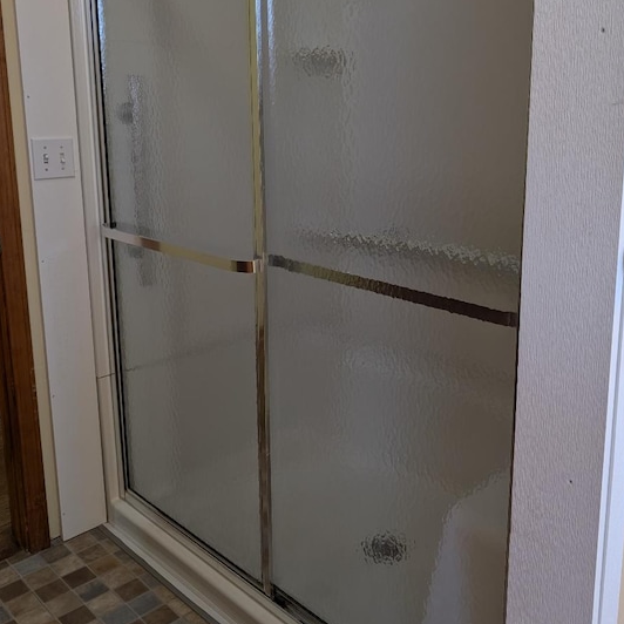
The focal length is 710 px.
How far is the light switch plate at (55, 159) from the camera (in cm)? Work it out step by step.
Endpoints: (30, 158), (75, 158)
Real size ~ 12.6 cm
Apparent size = 75 - 30 = 45 px
Distance = focal length * real size / apparent size = 710 * 12.6 / 45 = 198.8 cm
